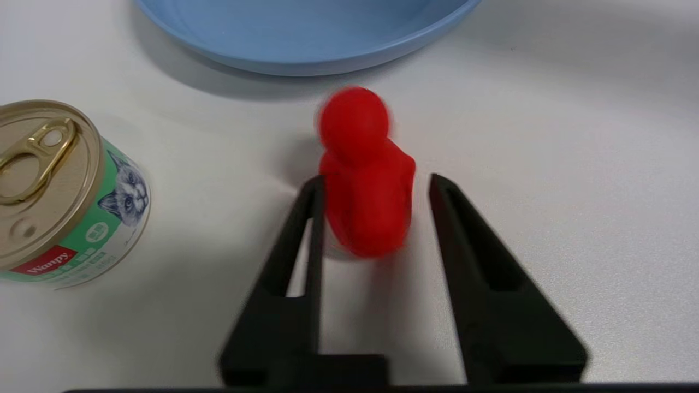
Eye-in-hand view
the duck at (x=363, y=180) range from camera: 110 millimetres
the spot at pixel (x=235, y=114) depth estimate: 168 millimetres
nearest to cam (the spot at pixel (x=540, y=327)|the spot at pixel (x=307, y=113)): the spot at pixel (x=540, y=327)
estimated depth of the spot at pixel (x=120, y=285): 138 millimetres
spatial distance the spot at pixel (x=235, y=114) to the duck at (x=363, y=180): 90 millimetres
